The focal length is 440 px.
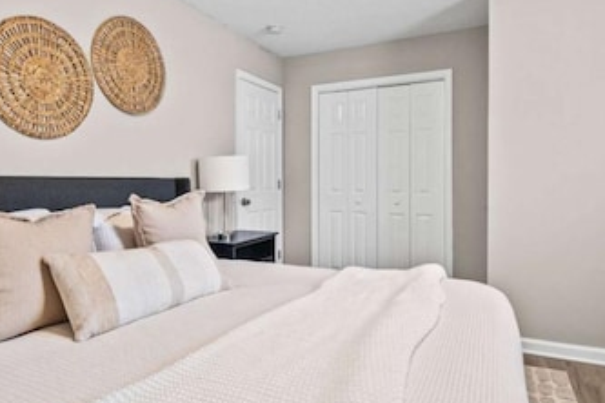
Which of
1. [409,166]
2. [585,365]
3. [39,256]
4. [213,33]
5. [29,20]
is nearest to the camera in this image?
[39,256]

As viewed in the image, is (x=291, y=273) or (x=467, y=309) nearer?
(x=467, y=309)

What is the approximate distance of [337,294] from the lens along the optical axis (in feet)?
5.54

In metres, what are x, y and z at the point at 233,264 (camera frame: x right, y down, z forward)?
(-0.40, 0.36, 2.47)

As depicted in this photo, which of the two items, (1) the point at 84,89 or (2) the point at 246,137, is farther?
(2) the point at 246,137

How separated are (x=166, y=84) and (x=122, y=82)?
1.37 ft

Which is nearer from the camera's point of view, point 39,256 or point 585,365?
point 39,256

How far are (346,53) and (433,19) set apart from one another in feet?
3.12

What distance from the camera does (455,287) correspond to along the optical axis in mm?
1854

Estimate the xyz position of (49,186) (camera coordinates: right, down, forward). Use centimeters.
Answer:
(-124, -7, 207)

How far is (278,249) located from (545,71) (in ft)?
8.89

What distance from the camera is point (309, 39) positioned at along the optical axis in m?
4.06

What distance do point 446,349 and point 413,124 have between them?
3184 millimetres

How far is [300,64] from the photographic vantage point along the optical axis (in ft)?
14.9

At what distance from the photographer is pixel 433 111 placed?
13.3ft

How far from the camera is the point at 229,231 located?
3.71 meters

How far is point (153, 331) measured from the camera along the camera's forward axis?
53.6 inches

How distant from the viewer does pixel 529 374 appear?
104 inches

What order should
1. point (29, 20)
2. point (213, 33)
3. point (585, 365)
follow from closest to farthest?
point (29, 20)
point (585, 365)
point (213, 33)

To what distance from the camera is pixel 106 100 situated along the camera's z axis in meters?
2.48

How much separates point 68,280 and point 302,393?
2.92 ft

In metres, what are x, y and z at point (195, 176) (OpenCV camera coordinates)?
(-0.82, -0.18, 3.24)

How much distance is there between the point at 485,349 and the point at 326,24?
10.3ft
